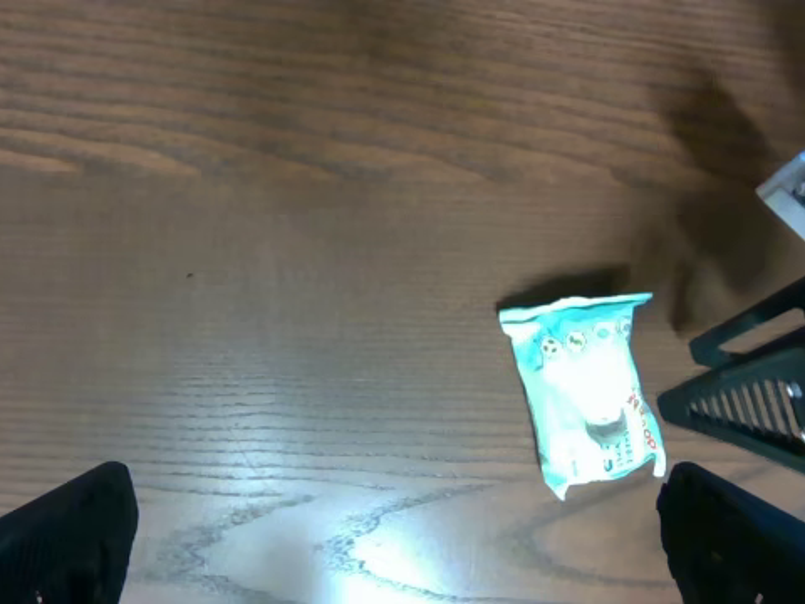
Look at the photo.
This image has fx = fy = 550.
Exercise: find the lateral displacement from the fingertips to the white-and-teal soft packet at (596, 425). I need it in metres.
My estimate is 0.12 m right.
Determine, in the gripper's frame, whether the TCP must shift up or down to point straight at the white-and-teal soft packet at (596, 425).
It's down.
